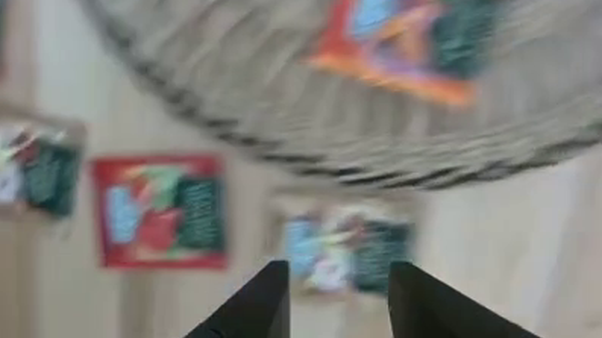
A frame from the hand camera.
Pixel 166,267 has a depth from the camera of 271 millimeters.
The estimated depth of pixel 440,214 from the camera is 254 millimeters.
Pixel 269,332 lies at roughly 71 millimeters from the camera.
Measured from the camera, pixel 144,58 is 250 millimeters away.
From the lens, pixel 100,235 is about 271 millimeters away.
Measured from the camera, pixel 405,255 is 257 millimeters away.
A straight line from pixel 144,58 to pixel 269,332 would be 209 millimeters long.
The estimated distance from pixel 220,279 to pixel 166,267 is 31 millimeters.
